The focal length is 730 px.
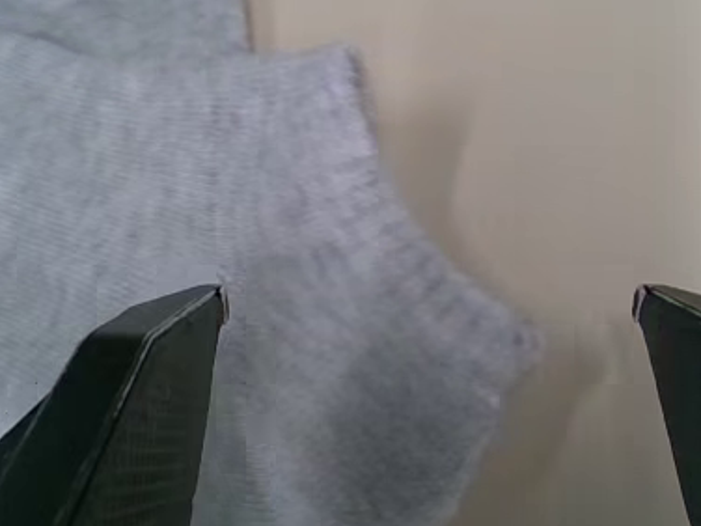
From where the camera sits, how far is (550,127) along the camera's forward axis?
4.90 inches

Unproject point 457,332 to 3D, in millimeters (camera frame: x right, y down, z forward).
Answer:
(15, 10, 103)

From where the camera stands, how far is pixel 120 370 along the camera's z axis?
73mm

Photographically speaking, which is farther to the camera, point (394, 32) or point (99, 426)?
point (394, 32)

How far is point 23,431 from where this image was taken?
0.227ft

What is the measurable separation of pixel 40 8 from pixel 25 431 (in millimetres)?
129

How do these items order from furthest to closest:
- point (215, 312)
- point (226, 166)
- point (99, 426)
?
point (226, 166) > point (215, 312) > point (99, 426)

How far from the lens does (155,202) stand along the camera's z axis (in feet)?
0.428

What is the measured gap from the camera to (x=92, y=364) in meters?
0.074

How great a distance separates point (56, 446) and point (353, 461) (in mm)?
46

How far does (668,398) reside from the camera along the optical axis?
8.9 cm

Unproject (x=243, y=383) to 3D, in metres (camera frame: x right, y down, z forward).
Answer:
(-0.016, 0.018, 0.112)

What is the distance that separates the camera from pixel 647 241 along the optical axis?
11.3cm

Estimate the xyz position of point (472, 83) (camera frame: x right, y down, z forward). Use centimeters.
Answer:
(2.2, -3.3, 13.1)

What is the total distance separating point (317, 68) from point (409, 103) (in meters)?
0.018

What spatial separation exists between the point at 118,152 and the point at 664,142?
9.7cm

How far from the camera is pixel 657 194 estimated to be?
0.381 ft

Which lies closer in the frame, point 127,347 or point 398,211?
point 127,347

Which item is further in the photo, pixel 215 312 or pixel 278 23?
pixel 278 23

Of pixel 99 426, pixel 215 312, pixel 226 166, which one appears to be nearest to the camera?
pixel 99 426

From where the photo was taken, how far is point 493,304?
104 mm

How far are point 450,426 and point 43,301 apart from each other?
0.245ft

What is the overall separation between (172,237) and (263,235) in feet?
0.057
